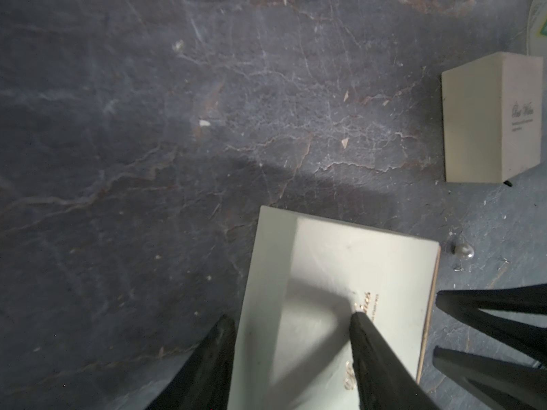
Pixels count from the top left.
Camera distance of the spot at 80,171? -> Around 83 mm.
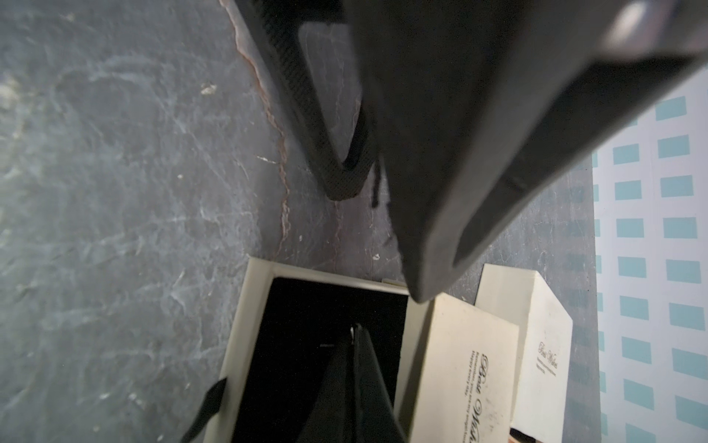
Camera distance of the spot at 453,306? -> Around 113 mm.
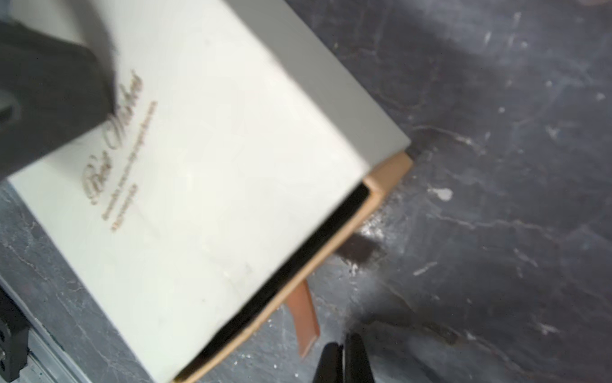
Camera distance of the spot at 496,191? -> Around 69 mm.
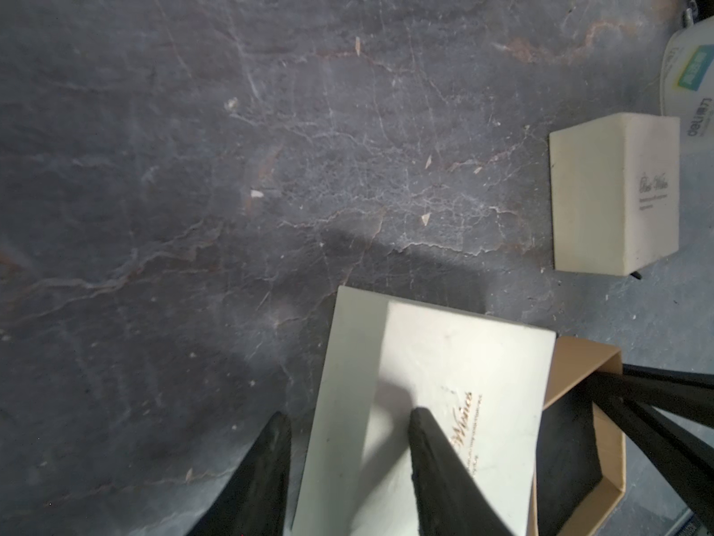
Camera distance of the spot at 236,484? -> Around 66 mm.
